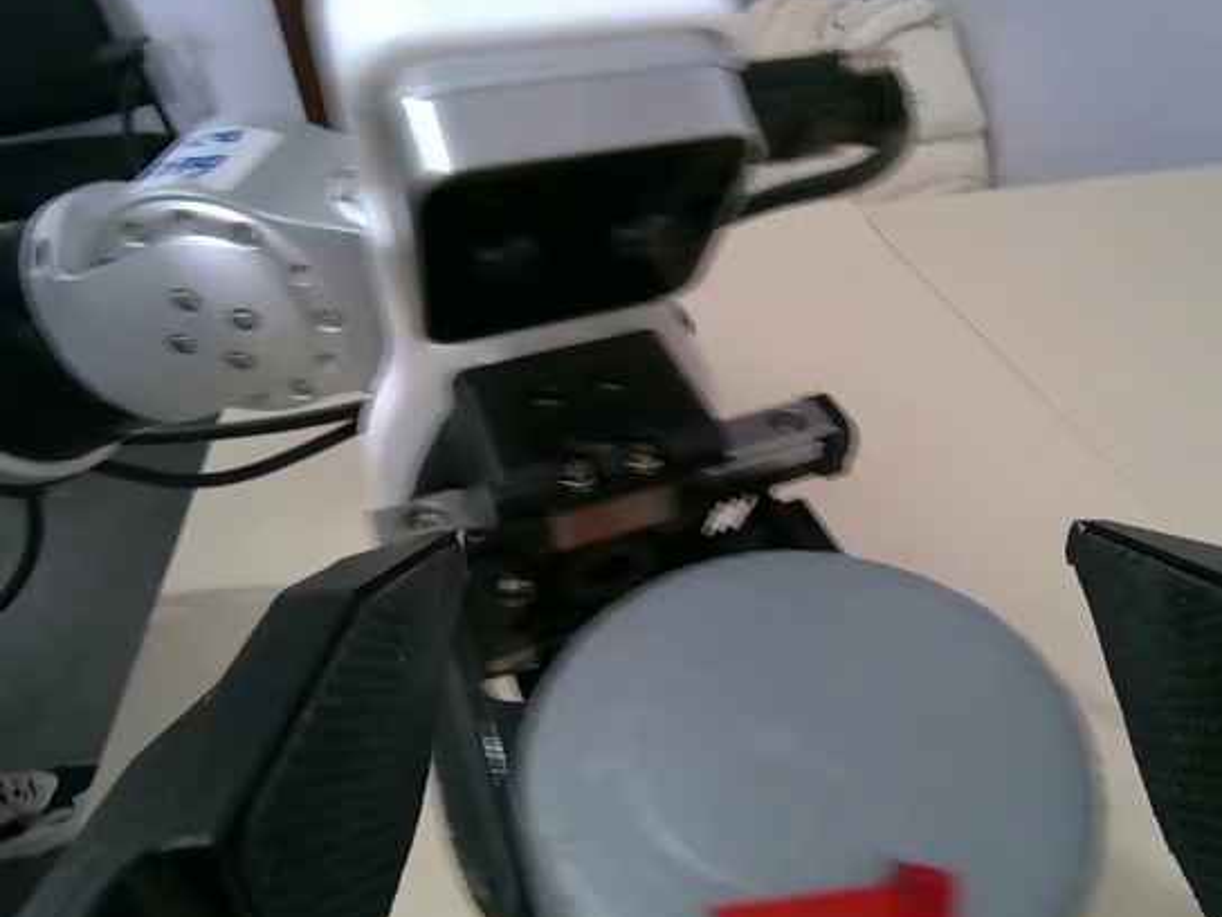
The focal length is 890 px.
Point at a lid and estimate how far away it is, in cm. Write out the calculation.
Location: (807, 731)
Opposite edges: (513, 785), (1099, 785)
Apparent span = 1099 − 513 = 586 px
Real span ≈ 5.4 cm
Distance = focal length × real span ÷ apparent span = 890 × 5.4 ÷ 586 = 8.2 cm
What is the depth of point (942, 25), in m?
1.02
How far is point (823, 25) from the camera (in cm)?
111.7
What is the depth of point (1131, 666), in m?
0.09
